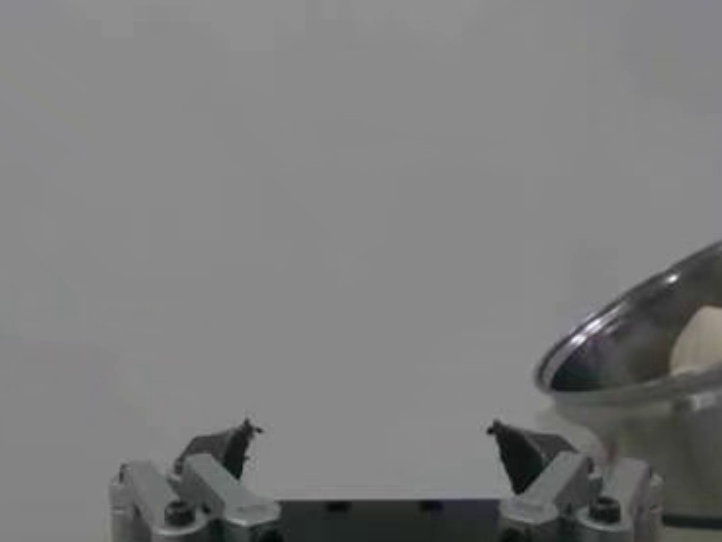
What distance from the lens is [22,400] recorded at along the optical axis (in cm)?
59.4

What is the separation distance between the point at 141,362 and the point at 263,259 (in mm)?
150

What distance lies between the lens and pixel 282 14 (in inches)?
22.77

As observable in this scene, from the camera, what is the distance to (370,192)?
0.589 metres

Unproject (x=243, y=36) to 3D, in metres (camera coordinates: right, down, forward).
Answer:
(-0.106, -0.210, 0.579)

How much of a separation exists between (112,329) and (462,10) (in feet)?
1.412

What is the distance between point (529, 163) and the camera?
587 millimetres

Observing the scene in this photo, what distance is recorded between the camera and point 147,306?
59.1 centimetres

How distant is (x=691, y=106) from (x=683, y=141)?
3.1 cm

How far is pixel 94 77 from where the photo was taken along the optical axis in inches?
22.83

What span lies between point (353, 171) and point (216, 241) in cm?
14.1

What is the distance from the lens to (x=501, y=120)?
585mm

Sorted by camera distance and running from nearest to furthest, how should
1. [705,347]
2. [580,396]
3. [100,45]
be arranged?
[580,396]
[705,347]
[100,45]

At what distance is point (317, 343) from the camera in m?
0.596

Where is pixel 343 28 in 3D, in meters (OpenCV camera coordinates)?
(-0.016, -0.216, 0.580)

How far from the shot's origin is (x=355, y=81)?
1.911 feet

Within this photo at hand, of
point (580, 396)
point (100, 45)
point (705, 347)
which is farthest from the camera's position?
point (100, 45)

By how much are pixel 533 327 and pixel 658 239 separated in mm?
137

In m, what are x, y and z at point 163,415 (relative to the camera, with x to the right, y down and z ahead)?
(-0.187, 0.136, 0.596)

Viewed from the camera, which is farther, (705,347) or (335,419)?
(335,419)

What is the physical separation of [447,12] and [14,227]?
0.441 meters

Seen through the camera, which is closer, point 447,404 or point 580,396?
point 580,396

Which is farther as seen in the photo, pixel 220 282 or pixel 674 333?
pixel 220 282
